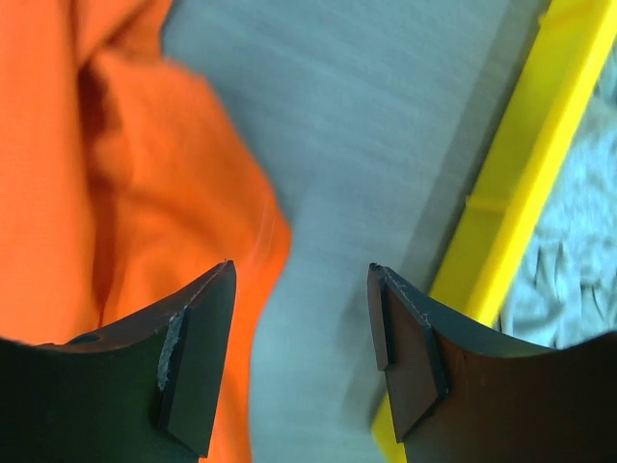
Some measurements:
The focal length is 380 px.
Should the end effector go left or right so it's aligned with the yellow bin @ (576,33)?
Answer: Right
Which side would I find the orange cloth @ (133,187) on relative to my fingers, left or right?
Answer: Left
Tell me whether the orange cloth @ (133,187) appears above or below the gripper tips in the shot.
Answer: Above
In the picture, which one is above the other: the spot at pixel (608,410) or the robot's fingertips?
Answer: The robot's fingertips
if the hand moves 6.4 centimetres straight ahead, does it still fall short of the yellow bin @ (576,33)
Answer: Yes
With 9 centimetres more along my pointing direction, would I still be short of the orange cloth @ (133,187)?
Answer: No
